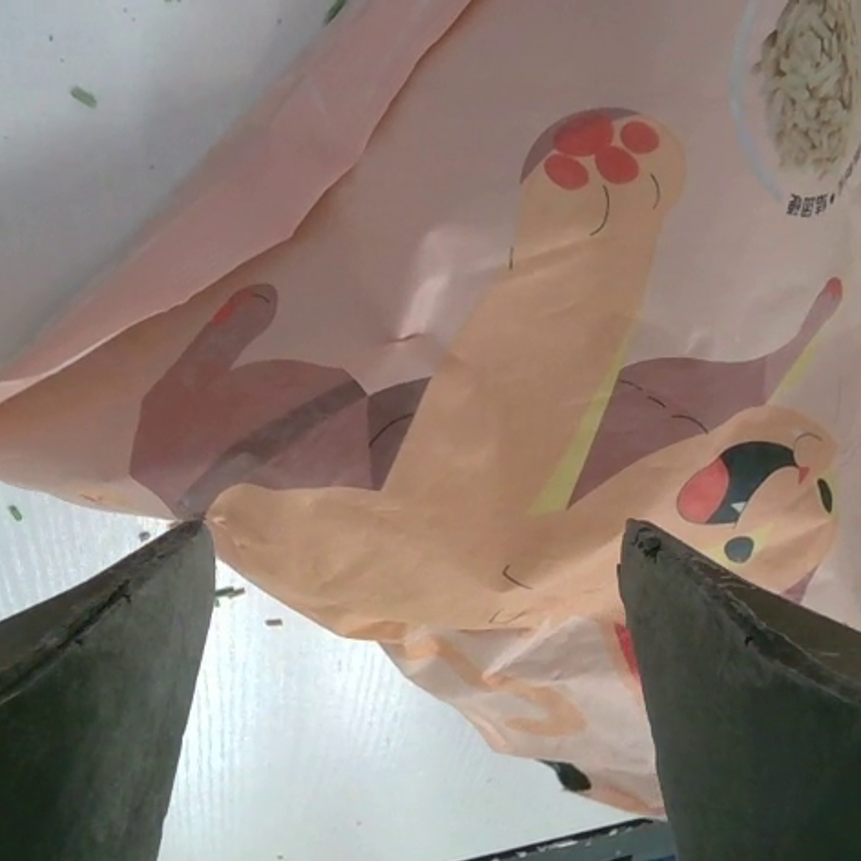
- hand lateral shift for the bag seen at (643, 177) (centimeters; count right as positive): 4.9
- camera range to the bag seen at (643, 177) (centimeters): 16.9
